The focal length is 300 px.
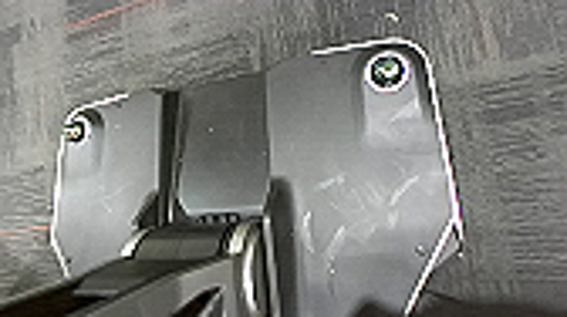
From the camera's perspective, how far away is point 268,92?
45.0 cm

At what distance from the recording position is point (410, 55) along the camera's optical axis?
1.288 feet

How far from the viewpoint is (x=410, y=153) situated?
0.374m

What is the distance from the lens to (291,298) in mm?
381

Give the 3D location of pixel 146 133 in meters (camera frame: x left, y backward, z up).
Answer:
(0.221, -0.506, 0.048)

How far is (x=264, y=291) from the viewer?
1.159 ft

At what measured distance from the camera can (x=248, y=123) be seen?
1.615 feet

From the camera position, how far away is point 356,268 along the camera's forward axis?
1.214ft

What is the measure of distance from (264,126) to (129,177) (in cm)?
24.5

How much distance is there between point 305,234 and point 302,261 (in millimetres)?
35

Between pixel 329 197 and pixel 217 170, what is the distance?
0.193m

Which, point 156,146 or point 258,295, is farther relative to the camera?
point 156,146

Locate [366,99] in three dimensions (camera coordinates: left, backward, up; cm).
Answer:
(-12.4, -40.1, 8.4)

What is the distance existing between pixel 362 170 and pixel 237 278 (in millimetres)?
206

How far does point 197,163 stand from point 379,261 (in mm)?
318

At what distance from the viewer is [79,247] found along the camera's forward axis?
1.660 feet

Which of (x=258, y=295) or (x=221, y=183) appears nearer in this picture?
(x=258, y=295)

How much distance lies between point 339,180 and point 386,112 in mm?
109

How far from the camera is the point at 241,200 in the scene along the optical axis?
460 millimetres

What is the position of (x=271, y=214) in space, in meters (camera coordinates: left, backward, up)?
(0.005, -0.410, -0.074)
